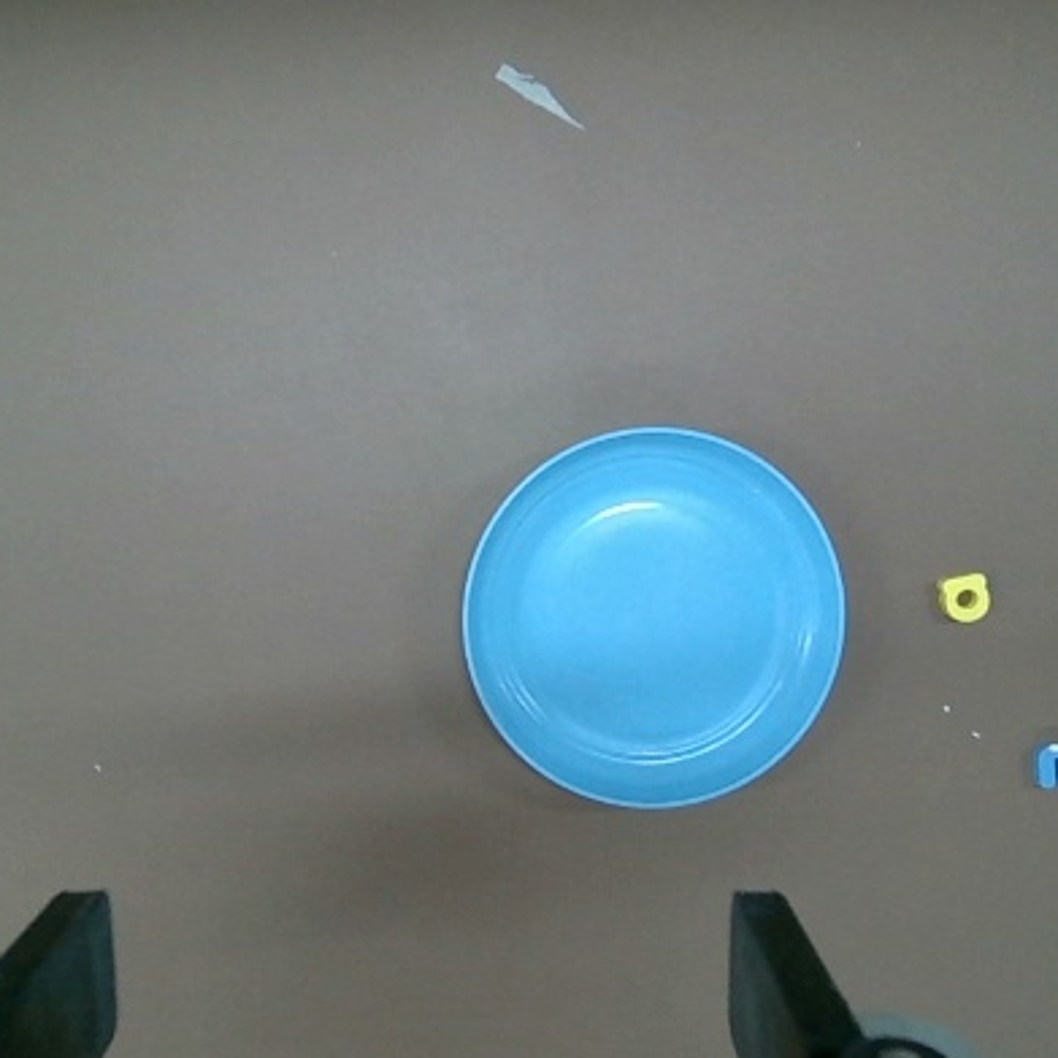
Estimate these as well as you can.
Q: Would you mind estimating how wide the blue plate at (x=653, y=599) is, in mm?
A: 197 millimeters
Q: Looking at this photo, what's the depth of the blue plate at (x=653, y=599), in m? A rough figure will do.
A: 0.56 meters
